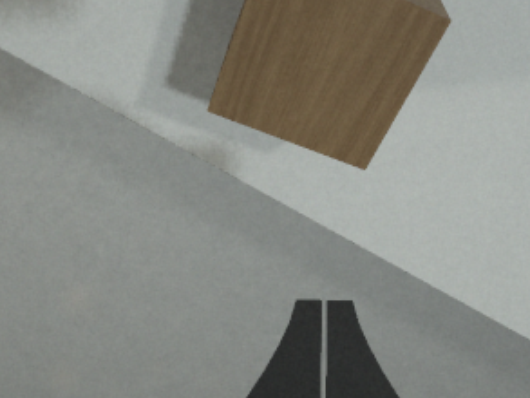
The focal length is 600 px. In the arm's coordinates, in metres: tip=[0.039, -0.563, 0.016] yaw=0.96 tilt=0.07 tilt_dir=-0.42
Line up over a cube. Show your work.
Cube: at (328, 38)
Spot straight below the gripper: (322, 88)
Gap right in the image ≈ 0.002 m
Gap up in the image ≈ 0.017 m
Image right, in the arm's axes = (cos(yaw), sin(yaw)) = (cos(0.96), sin(0.96)) = (0.574, 0.819)
Image up, in the arm's axes = (-sin(yaw), cos(yaw)) = (-0.819, 0.574)
Move = gap right * image right + gap up * image up = 0.002 * (0.574, 0.819) + 0.017 * (-0.819, 0.574) = (-0.013, 0.011) m
New position = tip + move = (0.039, -0.563) + (-0.013, 0.011) = (0.026, -0.552) m
Length of the move = sqrt((-0.013)^2 + 0.011^2) = 0.017 m
Lined up to begin with (within 0.02 m)? 0.017 < 0.02, so yes
